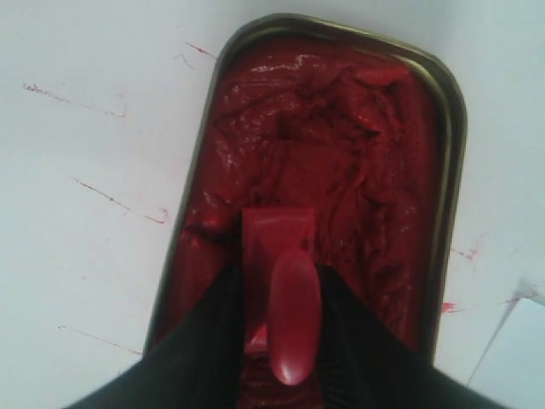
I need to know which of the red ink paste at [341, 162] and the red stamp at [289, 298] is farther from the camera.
The red ink paste

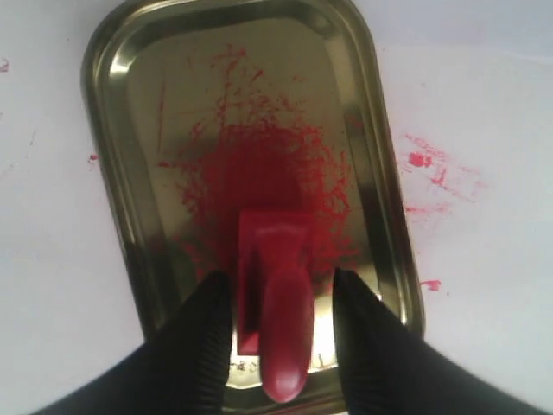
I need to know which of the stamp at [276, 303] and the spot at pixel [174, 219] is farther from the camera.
The spot at pixel [174, 219]

